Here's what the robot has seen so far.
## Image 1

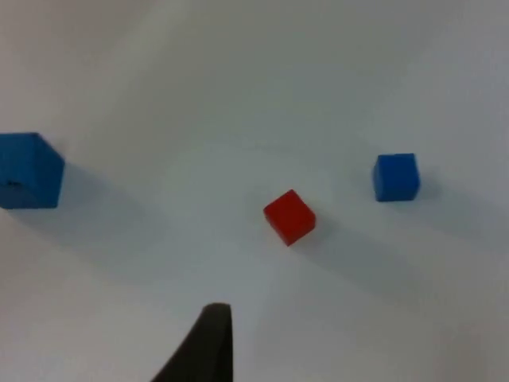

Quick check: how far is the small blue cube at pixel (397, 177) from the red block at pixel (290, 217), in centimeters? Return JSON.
{"result_cm": 8.7}
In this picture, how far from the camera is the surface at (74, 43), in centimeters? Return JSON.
{"result_cm": 49.3}
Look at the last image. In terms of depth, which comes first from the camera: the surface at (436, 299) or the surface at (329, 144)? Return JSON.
{"result": "surface at (436, 299)"}
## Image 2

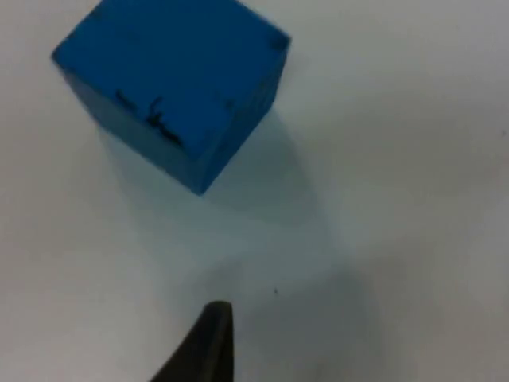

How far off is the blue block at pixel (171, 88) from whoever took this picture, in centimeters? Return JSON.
{"result_cm": 12.7}
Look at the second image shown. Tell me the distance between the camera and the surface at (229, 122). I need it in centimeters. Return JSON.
{"result_cm": 13.0}
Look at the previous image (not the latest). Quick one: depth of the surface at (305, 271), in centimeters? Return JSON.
{"result_cm": 37.9}
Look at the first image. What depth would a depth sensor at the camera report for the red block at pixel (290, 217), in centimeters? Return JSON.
{"result_cm": 36.9}
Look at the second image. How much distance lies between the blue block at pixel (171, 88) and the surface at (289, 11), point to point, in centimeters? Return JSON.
{"result_cm": 9.3}
